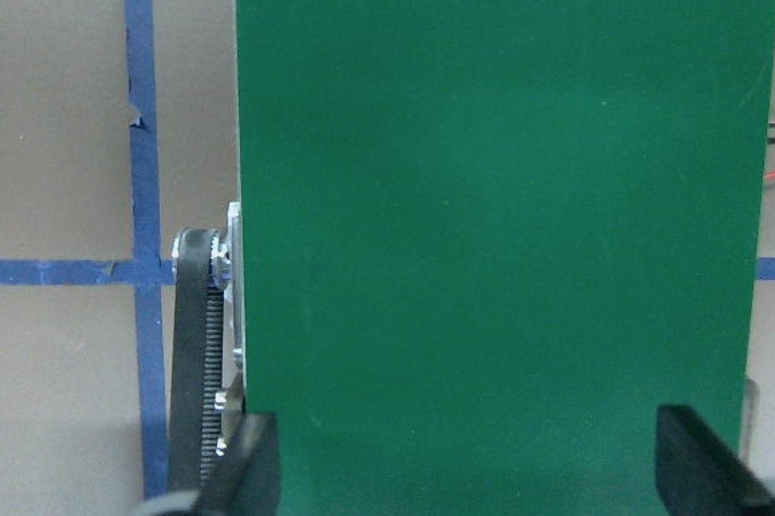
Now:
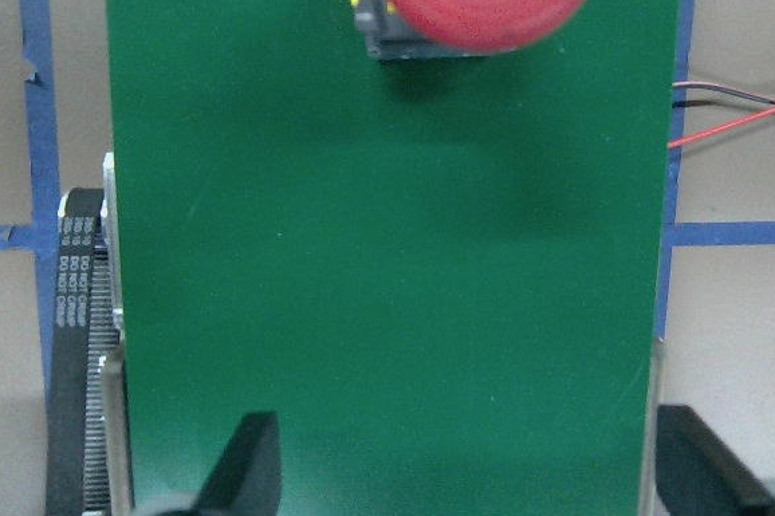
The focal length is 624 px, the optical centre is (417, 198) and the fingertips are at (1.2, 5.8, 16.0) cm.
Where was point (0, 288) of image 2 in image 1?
[100, 320]
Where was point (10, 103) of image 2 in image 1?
[115, 147]
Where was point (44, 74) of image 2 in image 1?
[148, 118]
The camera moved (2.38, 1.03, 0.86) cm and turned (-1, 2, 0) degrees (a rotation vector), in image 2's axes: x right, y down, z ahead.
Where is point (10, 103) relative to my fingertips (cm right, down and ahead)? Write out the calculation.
Same point in image 1: (115, 147)
Lens distortion: small
Corrected for the turn = (115, 147) rotated by (1, -2, 0) degrees = (87, 135)
Shift in x = 87 - 10 = 77 px
Pixels from centre = 87 - 417 = -330 px
Depth = (focal length * move right - pixels from centre * move ahead) / shift = (624 * 2.38 - (-330) * 0.86) / 77 = (1485.12 - (-283.8)) / 77 = 1768.92 / 77 = 23.0 cm
Right of the camera = (x - centre x) * depth / focal length = (10 - 417) * 23.0 / 624 = -15.0 cm
Down from the camera = (y - centre y) * depth / focal length = (103 - 198) * 23.0 / 624 = -3.5 cm
Offset = (right, down, depth) - fingertips = (-15.0, -3.5, 23.0) - (1.2, 5.8, 16.0) = (-16.2, -9.3, 7.0) cm
Between the fingers? no
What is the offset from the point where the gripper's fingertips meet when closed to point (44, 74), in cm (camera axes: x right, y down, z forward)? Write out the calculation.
Same point in image 1: (148, 118)
Lens distortion: small
Corrected for the turn = (148, 118) rotated by (1, -2, 0) degrees = (121, 106)
Shift in x = 121 - 44 = 77 px
Pixels from centre = 121 - 417 = -296 px
Depth = (focal length * move right - pixels from centre * move ahead) / shift = (624 * 2.38 - (-296) * 0.86) / 77 = (1485.12 - (-254.56)) / 77 = 1739.68 / 77 = 22.6 cm
Right of the camera = (x - centre x) * depth / focal length = (44 - 417) * 22.6 / 624 = -13.5 cm
Down from the camera = (y - centre y) * depth / focal length = (74 - 198) * 22.6 / 624 = -4.5 cm
Offset = (right, down, depth) - fingertips = (-13.5, -4.5, 22.6) - (1.2, 5.8, 16.0) = (-14.7, -10.3, 6.6) cm
Between the fingers? no
